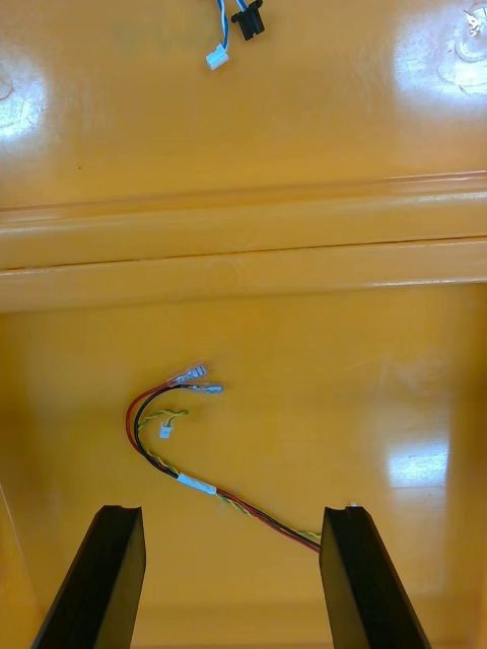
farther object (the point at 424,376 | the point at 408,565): The point at 408,565
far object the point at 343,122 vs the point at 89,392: The point at 89,392
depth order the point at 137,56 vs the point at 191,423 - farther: The point at 191,423
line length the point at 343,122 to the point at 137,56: 93 mm
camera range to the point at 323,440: 228 mm
